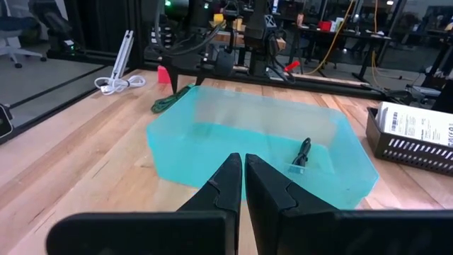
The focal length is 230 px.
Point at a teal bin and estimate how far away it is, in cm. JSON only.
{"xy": [221, 122], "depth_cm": 43.5}
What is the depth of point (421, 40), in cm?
350.9
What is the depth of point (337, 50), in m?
3.713
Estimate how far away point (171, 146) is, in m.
0.261
